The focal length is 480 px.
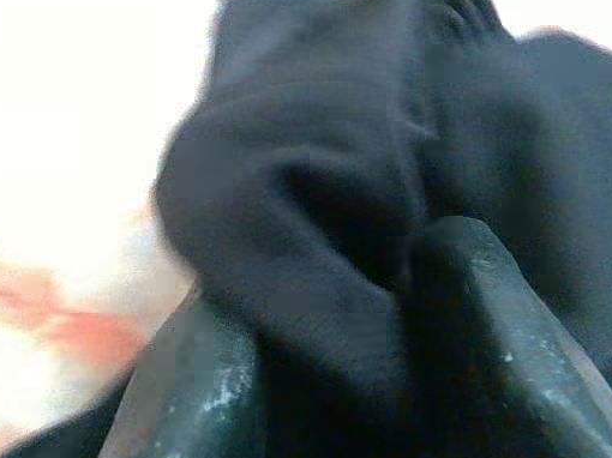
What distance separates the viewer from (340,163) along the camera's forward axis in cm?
7.0

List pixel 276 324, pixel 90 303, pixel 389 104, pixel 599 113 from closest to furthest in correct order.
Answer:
pixel 276 324 < pixel 389 104 < pixel 599 113 < pixel 90 303

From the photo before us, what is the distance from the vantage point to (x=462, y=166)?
0.091 m

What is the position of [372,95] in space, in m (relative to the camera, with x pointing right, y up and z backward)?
(0.011, 0.023, -0.082)

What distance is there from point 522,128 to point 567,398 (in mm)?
58

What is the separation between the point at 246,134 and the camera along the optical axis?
7.5cm

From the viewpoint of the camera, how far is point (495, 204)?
87mm

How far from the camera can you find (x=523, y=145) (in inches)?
3.61

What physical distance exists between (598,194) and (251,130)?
0.216 feet

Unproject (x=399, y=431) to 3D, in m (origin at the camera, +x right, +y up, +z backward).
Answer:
(0.013, -0.029, -0.070)

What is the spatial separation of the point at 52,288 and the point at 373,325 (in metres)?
0.107

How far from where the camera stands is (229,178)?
0.069m

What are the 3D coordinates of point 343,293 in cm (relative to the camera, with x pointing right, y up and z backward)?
(0.5, -0.9, -6.6)

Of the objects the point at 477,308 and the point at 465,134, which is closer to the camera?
the point at 477,308

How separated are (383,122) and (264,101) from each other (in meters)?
0.020

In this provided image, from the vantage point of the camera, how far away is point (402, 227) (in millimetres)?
78

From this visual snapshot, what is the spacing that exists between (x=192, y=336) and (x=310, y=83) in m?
0.048

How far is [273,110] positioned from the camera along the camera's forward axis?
0.078 metres

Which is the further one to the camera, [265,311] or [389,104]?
[389,104]

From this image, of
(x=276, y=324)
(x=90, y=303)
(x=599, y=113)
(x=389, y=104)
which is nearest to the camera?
(x=276, y=324)

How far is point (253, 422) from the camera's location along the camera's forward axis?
5.7 centimetres

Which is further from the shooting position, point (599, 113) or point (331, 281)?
point (599, 113)
